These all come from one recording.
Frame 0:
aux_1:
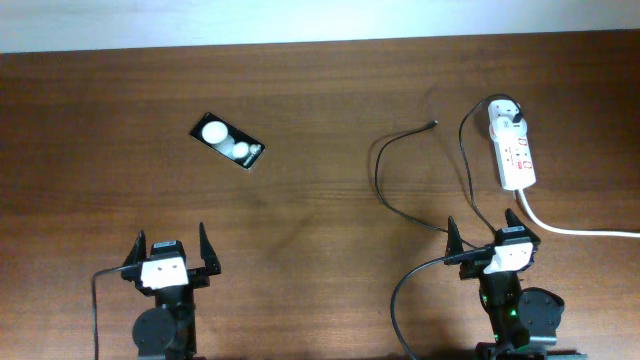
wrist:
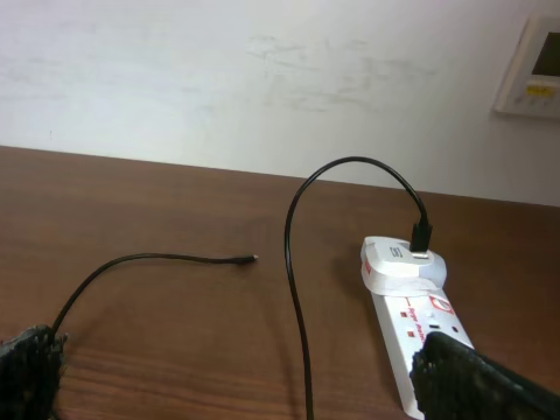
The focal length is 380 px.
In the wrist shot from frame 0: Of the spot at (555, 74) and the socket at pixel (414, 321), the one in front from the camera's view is the socket at pixel (414, 321).
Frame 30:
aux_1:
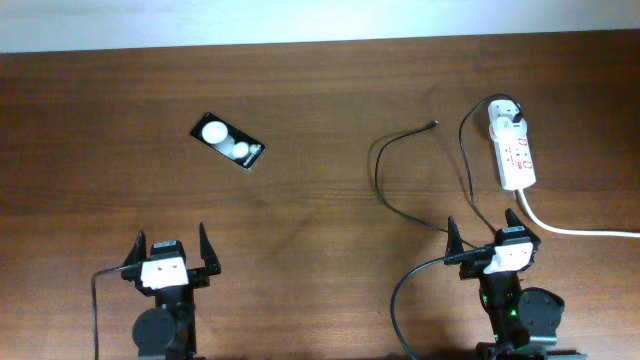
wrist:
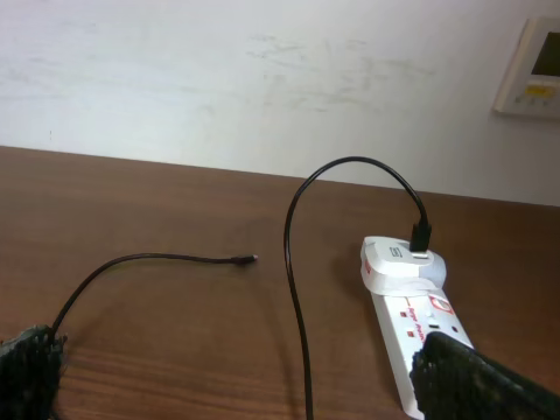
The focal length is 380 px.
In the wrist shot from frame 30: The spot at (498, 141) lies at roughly 59.8 cm from the camera.
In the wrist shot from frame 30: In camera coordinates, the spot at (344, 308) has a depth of 36.7 cm.
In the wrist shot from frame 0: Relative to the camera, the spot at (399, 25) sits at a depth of 52.0 cm.
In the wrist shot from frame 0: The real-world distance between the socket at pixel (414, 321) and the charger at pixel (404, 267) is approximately 4.5 cm.
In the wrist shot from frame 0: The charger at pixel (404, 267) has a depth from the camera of 34.3 cm.
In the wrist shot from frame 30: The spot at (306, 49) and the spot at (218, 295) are 36.6 cm apart.
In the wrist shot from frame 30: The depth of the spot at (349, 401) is 28.0 cm.
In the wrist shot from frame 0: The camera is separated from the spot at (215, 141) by 59.8 cm.
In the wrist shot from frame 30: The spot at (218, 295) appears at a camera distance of 35.7 cm.
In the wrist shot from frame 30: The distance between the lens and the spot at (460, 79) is 55.4 cm.
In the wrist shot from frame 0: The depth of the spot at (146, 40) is 52.4 cm.
